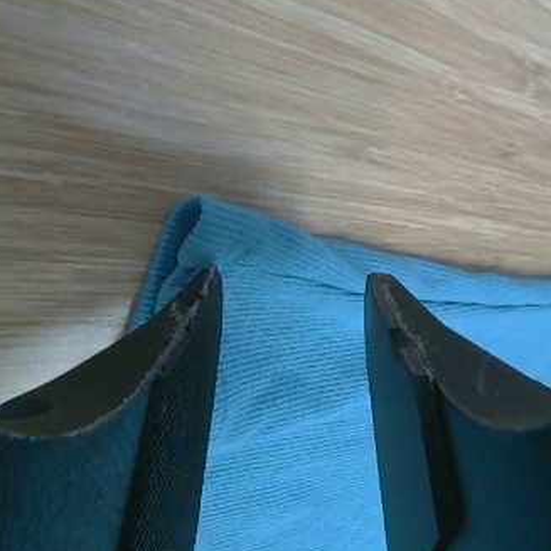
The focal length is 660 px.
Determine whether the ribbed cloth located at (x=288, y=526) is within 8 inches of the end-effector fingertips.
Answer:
Yes
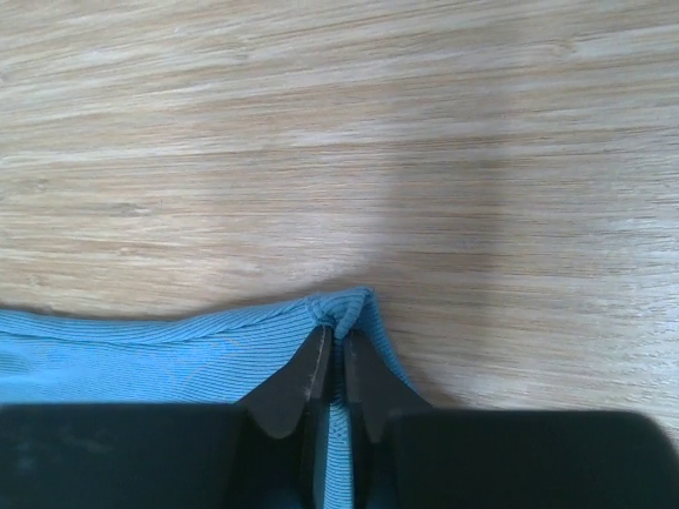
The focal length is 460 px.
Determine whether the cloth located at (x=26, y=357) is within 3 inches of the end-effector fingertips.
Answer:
No
